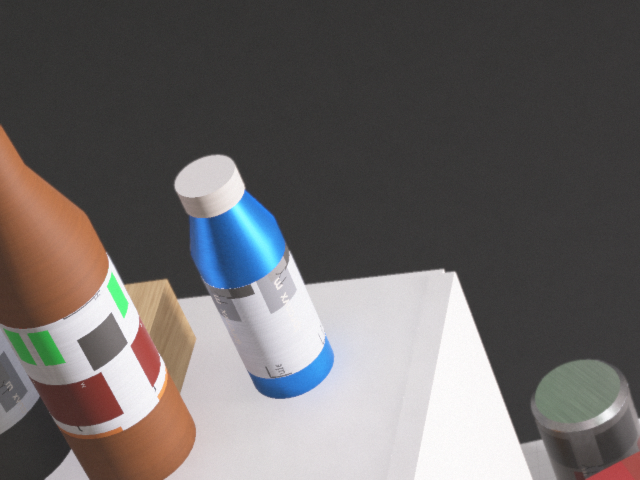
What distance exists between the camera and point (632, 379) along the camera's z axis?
7.946ft

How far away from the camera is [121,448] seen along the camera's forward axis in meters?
0.912

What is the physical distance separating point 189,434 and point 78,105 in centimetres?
246.9

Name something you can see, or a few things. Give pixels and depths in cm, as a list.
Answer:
- bottle (253, 281): 89.8 cm

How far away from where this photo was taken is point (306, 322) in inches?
36.55

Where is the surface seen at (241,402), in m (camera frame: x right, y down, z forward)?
(-0.040, 0.082, 0.955)

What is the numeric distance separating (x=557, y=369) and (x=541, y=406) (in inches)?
1.35

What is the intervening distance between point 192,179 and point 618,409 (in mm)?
464

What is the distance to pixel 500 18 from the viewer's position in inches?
123.52

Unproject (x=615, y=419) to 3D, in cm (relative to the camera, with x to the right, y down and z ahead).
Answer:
(19.5, 11.8, 124.7)

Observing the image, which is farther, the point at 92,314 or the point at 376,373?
the point at 376,373

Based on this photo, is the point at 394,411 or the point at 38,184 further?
the point at 394,411

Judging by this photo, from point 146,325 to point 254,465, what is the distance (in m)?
0.094

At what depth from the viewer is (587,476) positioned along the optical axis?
4.172 feet

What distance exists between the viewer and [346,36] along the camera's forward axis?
3.247 m

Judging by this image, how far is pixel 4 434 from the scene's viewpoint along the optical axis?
93.4cm

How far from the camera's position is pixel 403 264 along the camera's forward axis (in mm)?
2740

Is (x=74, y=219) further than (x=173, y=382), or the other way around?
(x=173, y=382)
